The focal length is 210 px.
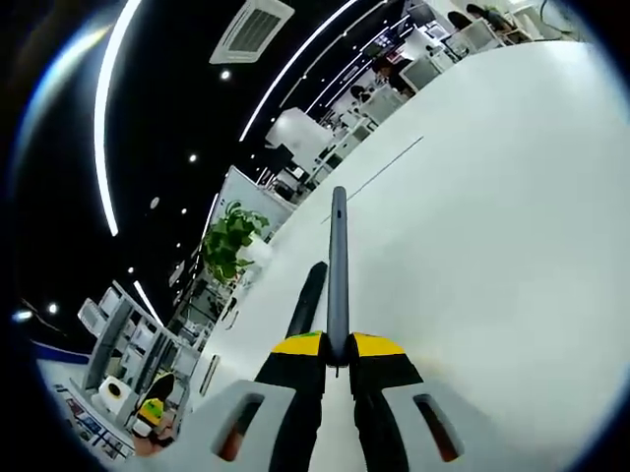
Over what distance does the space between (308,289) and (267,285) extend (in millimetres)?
337

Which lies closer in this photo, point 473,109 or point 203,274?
point 473,109

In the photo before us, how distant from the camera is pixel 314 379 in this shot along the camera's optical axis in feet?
0.220

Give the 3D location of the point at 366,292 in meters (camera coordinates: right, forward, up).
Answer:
(0.030, 0.178, -0.045)

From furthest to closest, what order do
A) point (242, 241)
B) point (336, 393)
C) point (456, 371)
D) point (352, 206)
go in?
point (242, 241) > point (352, 206) > point (336, 393) > point (456, 371)

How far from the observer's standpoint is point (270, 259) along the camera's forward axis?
0.824 metres

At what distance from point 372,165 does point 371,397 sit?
0.458m

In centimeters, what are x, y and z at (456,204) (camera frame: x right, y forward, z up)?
(10.2, 14.8, 3.1)

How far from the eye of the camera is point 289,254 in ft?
1.818

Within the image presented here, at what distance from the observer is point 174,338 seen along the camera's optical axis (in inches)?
61.03

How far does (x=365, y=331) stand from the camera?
0.146 m

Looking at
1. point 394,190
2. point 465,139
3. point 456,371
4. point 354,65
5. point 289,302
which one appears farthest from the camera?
point 354,65

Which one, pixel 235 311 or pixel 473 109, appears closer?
pixel 473 109

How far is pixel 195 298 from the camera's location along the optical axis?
489.3 cm

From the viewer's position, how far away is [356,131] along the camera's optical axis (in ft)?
9.718

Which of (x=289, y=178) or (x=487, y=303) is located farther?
(x=289, y=178)

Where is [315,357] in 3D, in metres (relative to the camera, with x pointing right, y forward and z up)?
(-0.008, 0.082, -0.052)

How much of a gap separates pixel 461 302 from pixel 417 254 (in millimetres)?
63

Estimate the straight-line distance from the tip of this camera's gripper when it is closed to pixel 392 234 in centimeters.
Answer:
11.0

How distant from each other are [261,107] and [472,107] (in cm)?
490.7

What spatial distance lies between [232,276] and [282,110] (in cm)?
583.6

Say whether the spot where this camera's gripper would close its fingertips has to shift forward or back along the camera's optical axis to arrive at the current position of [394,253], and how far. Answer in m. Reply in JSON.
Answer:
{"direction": "forward", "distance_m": 0.054}

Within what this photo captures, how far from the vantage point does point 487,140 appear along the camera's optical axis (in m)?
0.150

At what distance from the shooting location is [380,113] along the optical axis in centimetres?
208.8

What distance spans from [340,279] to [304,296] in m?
0.130

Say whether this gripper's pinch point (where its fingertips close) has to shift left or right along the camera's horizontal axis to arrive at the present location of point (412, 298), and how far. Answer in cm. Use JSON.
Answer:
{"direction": "right", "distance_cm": 4.3}

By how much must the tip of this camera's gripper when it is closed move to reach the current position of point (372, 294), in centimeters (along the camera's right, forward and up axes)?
(2.2, 4.2, 1.0)
